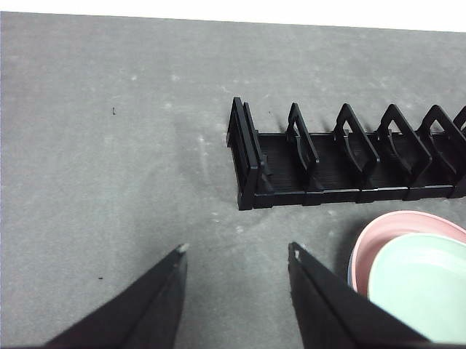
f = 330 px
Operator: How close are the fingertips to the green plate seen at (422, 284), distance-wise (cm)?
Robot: 34 centimeters
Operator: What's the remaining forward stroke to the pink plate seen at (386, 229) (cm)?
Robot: 24 centimeters
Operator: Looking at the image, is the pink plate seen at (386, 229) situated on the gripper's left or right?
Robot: right
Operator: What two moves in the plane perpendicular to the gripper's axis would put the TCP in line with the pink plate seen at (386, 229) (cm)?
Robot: right 17 centimeters, down 13 centimeters
